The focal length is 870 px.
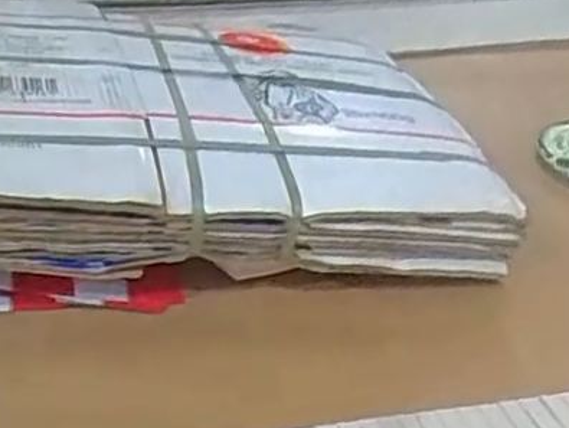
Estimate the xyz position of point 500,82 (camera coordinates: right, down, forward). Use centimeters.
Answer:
(26.0, -15.8, 107.4)

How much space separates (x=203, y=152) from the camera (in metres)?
0.651

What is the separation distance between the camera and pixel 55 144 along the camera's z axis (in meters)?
0.609

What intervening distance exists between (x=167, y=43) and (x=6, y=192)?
29.0 cm

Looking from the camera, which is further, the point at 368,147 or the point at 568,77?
the point at 568,77

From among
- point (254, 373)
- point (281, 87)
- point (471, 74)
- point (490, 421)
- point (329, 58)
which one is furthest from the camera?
point (471, 74)

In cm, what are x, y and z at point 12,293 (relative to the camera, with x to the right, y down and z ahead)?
(-20.5, 6.0, 64.4)

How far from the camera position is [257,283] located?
699mm

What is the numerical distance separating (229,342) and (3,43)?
0.319 metres

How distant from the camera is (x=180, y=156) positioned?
0.641 metres

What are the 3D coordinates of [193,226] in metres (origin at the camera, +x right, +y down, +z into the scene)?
(-0.065, 0.009, 0.619)

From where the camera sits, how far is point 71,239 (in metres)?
0.595

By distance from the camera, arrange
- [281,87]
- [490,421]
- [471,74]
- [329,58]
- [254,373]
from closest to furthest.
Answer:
[490,421], [254,373], [281,87], [329,58], [471,74]

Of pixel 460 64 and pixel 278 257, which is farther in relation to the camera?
pixel 460 64

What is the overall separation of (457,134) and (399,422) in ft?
0.967

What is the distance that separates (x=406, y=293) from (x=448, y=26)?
1.972 ft

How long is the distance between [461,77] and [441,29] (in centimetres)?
14.8

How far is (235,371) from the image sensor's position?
2.156 feet

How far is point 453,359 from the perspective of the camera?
685mm

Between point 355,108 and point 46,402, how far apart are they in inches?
14.33

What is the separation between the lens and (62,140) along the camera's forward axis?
0.615 meters

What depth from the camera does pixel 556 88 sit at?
108.1cm

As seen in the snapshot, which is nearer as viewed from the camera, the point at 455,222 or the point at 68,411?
the point at 68,411
